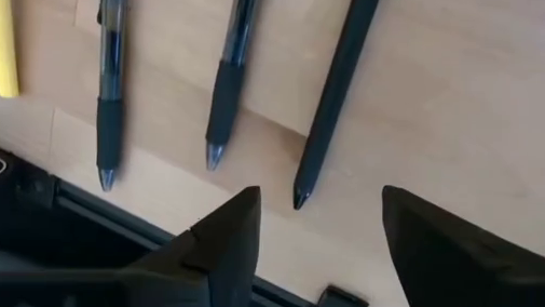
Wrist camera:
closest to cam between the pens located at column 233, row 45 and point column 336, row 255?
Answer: pens located at column 233, row 45
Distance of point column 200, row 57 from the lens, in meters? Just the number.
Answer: 0.161
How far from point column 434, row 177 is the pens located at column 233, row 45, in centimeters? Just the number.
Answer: 10.7
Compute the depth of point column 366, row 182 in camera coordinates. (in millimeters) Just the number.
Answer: 165
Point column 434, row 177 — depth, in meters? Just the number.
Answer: 0.156
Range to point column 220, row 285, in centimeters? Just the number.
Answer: 6.6
